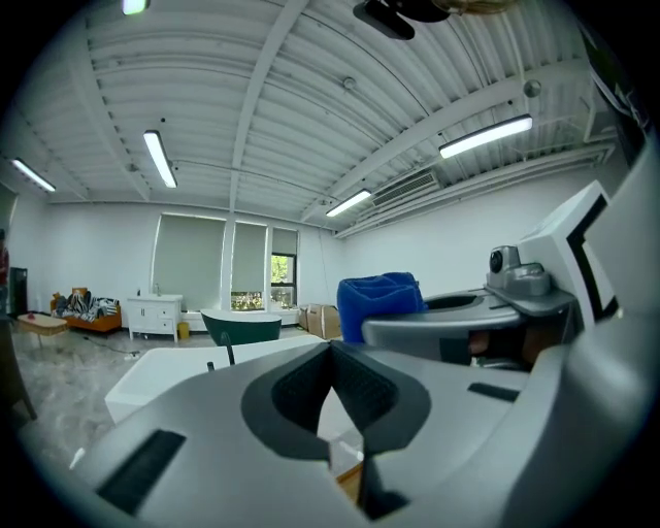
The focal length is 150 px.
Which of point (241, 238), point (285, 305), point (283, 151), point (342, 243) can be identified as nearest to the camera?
point (283, 151)

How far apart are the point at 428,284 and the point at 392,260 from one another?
1000 mm

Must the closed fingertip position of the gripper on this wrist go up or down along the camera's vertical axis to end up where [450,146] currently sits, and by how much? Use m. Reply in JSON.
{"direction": "up", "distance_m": 1.395}

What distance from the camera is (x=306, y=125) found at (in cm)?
149.8

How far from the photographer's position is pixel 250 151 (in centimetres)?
179.2

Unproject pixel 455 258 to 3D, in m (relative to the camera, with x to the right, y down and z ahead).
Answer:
(2.281, -0.127, 2.403)

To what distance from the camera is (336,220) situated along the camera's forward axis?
4243mm

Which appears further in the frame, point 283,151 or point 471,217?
point 471,217

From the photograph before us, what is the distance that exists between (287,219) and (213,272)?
7.071ft

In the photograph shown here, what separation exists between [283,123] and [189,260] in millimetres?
3237

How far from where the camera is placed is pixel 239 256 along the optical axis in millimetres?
3385

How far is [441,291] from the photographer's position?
2548 millimetres

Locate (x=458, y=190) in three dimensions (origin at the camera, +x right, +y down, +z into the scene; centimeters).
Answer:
(212.9, -124.8, 201.6)

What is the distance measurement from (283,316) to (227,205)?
293.7 centimetres

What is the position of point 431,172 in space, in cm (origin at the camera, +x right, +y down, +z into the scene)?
(163.2, -149.1, 203.8)

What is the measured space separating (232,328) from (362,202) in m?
3.392

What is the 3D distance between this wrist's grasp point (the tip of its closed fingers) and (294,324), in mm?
4197

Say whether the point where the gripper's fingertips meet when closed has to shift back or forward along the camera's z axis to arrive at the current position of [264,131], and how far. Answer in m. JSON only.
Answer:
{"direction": "forward", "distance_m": 1.405}

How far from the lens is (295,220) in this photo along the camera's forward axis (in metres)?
3.888

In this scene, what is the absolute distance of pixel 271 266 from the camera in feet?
12.670

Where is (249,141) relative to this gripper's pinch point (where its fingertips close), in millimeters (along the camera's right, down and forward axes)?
(-1086, -1704, 1516)

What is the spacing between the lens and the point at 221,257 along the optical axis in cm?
314.4

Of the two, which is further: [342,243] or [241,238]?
[342,243]

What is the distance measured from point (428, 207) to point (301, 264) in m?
3.269

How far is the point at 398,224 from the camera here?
3.416 meters

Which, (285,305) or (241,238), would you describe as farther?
(285,305)

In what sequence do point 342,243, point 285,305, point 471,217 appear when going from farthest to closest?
point 342,243 > point 285,305 > point 471,217
